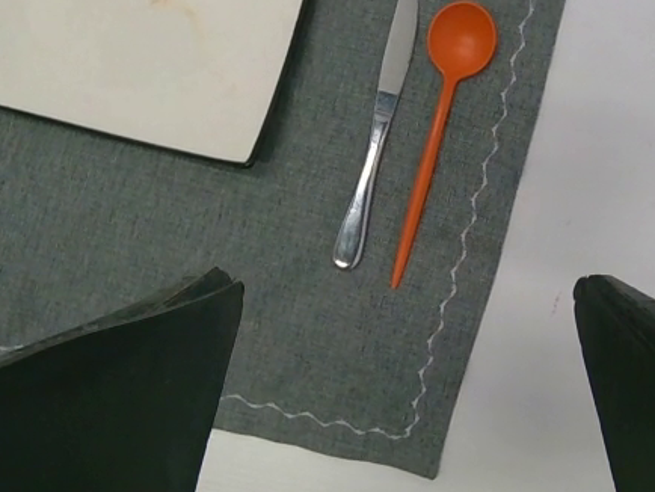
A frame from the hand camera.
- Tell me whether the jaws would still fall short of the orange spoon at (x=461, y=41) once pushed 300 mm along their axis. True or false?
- False
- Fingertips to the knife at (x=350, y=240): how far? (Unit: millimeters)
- Approximately 214 mm
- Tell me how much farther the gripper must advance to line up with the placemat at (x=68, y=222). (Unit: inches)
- Approximately 5.7 in
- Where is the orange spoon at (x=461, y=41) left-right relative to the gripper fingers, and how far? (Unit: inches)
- Right by 1.1 in
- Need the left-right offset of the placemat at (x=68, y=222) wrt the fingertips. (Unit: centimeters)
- Left by 21.1 cm
